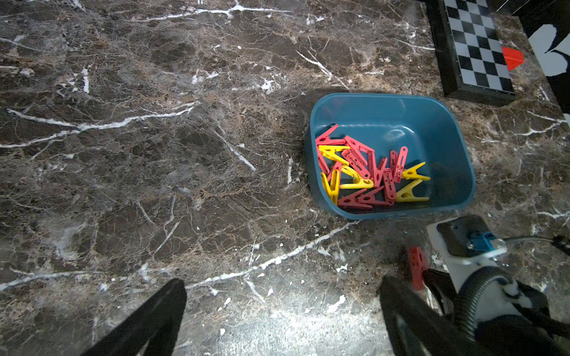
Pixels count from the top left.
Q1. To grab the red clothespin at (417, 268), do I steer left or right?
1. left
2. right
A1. 2

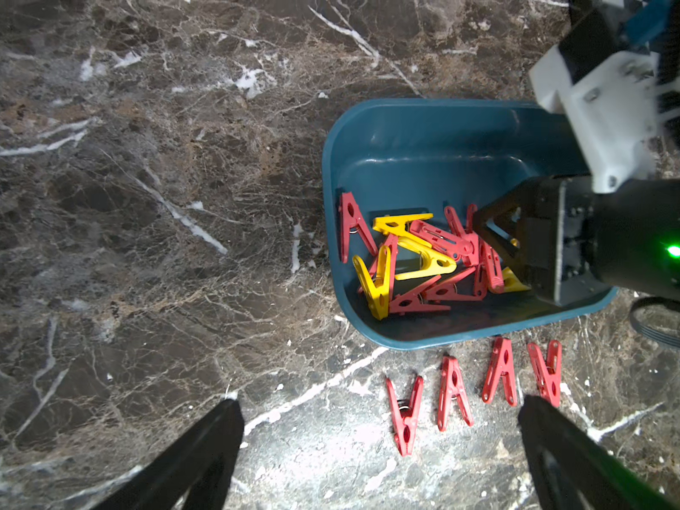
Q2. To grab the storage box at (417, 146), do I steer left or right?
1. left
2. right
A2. 2

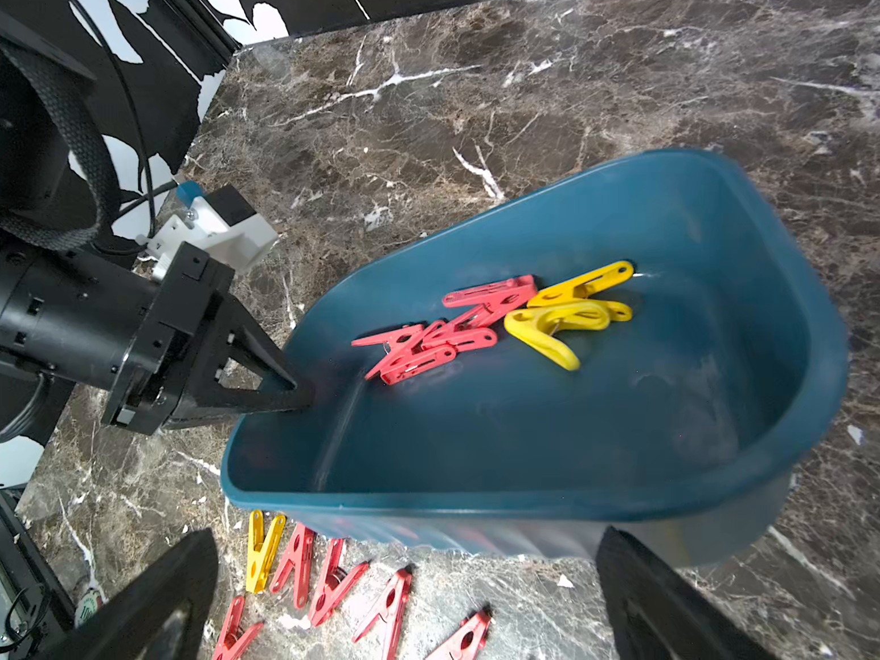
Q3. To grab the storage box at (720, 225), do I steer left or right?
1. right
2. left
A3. 1

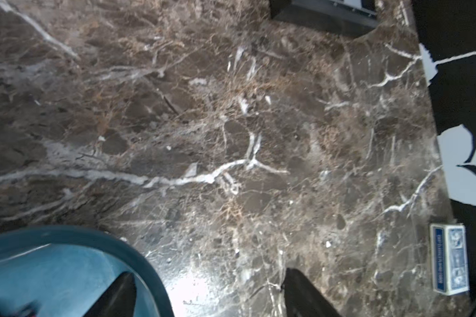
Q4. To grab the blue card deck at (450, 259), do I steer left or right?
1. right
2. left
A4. 1

